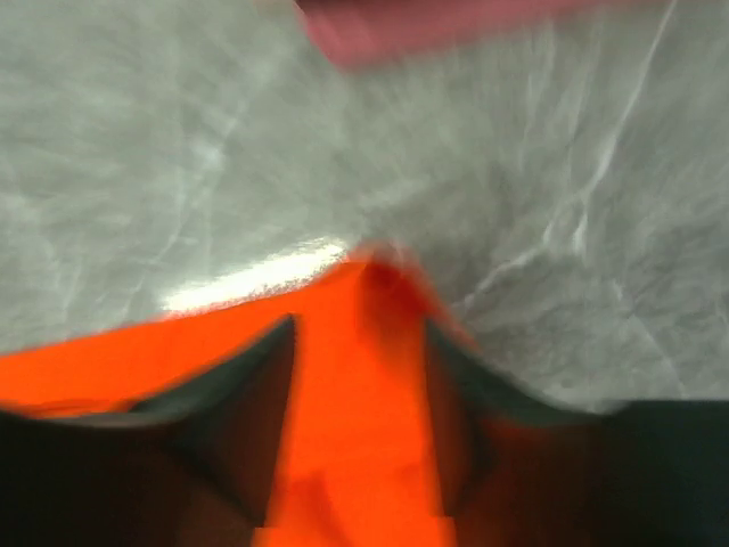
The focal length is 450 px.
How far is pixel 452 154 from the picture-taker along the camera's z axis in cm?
24.8

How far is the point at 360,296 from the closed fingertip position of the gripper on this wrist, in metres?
0.109

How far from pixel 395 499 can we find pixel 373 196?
6.90 inches

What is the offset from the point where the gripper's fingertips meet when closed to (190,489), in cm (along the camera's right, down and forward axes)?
(-2.2, 1.4, -8.3)

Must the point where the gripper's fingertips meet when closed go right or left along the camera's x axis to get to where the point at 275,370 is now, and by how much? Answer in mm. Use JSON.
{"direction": "left", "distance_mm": 20}

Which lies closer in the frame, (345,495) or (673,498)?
(673,498)

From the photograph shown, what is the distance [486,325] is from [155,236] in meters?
0.213

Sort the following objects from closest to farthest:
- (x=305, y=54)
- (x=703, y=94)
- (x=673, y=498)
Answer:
(x=673, y=498), (x=703, y=94), (x=305, y=54)

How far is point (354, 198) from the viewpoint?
10.21 inches

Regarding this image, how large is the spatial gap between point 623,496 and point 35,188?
14.81 inches

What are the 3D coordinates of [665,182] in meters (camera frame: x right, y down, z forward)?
(0.150, -0.045, 0.227)

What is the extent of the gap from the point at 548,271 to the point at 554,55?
0.115 m

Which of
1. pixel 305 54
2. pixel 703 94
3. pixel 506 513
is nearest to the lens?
pixel 506 513

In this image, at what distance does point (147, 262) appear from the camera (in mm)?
288

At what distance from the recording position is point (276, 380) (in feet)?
0.387

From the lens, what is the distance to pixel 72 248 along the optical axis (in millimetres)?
299

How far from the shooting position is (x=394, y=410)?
0.255 m

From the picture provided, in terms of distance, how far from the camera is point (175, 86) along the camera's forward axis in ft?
0.922

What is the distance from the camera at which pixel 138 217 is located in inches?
11.35

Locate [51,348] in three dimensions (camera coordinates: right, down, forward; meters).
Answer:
(-0.220, 0.053, 0.303)

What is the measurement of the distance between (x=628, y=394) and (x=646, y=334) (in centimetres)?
3.3

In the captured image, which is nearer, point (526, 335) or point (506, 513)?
point (506, 513)

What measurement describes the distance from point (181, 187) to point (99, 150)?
6.7cm

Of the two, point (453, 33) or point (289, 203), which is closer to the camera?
point (453, 33)

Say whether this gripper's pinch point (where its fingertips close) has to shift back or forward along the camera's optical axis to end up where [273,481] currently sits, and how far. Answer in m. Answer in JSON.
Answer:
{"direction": "back", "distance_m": 0.032}

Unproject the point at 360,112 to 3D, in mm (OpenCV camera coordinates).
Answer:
(-8, -92, 258)

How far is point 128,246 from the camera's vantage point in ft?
0.952
